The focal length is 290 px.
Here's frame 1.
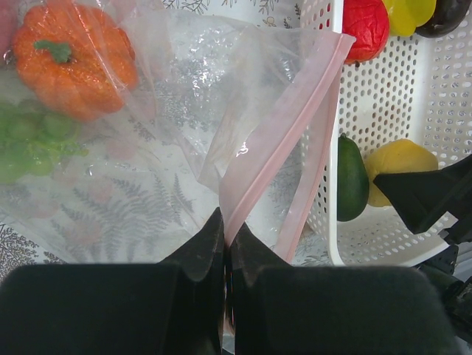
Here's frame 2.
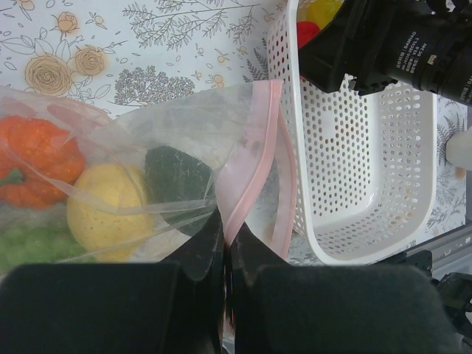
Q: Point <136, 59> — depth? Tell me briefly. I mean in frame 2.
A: In camera coordinates, point <136, 59> has a depth of 31.0 cm.
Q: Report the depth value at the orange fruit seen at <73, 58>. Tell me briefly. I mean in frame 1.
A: The distance from the camera to the orange fruit seen at <73, 58> is 22.7 cm.
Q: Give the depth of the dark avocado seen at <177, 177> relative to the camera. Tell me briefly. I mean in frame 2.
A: In camera coordinates, the dark avocado seen at <177, 177> has a depth of 31.3 cm.
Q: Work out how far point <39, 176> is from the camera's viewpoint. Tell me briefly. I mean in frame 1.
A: The estimated depth of point <39, 176> from the camera is 25.4 cm.
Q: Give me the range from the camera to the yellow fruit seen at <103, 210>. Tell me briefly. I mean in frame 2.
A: The yellow fruit seen at <103, 210> lies at roughly 26.9 cm from the camera.
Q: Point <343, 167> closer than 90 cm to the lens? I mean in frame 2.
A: yes
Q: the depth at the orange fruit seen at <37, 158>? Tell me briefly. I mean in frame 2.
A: The orange fruit seen at <37, 158> appears at a camera distance of 25.5 cm.
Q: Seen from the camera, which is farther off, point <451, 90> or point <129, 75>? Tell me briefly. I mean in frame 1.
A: Between point <451, 90> and point <129, 75>, the object deeper in the scene is point <451, 90>.
